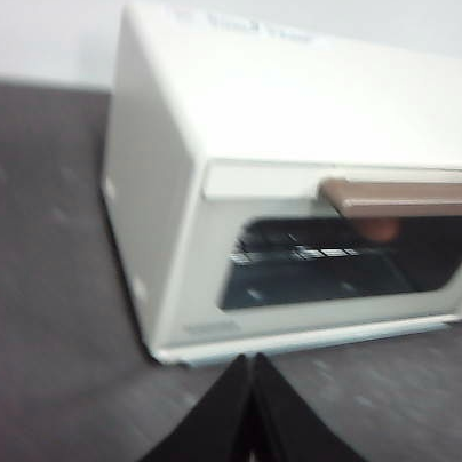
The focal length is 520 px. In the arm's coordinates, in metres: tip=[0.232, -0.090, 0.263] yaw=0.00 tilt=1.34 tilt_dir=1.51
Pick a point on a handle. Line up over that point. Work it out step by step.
Handle: pixel (356, 199)
Where the gripper would land: below the picture
Offset right in the picture ≈ 0.072 m
Offset up in the picture ≈ 0.178 m
Picture right, in the arm's axes = (cos(yaw), sin(yaw)) = (cos(0.00), sin(0.00)) = (1.000, 0.000)
Picture up, in the arm's axes = (-sin(yaw), cos(yaw)) = (0.000, 1.000)
Move = offset right * picture right + offset up * picture up = 0.072 * (1.000, 0.000) + 0.178 * (0.000, 1.000) = (0.072, 0.178) m
Target = tip + move = (0.232, -0.090) + (0.072, 0.178) = (0.304, 0.088) m
Length of the move = sqrt(0.072^2 + 0.178^2) = 0.192 m
Already lined up (within 0.02 m)? 0.192 >= 0.02, so no
